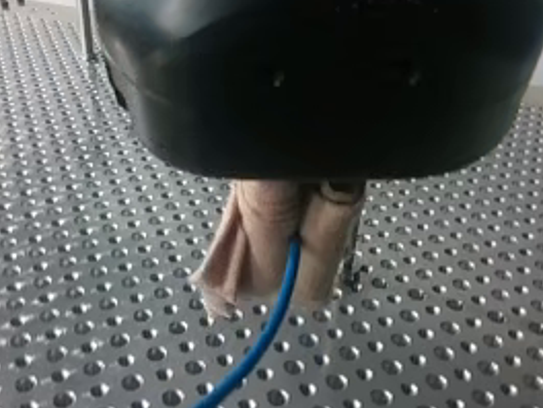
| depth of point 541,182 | 0.458 metres |
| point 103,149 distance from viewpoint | 0.465 metres |
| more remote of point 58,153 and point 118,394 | Point 58,153 |
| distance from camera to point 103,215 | 0.386 metres |
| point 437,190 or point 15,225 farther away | Point 437,190 |
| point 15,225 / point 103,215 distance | 0.052 metres |
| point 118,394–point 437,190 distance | 0.267 metres |
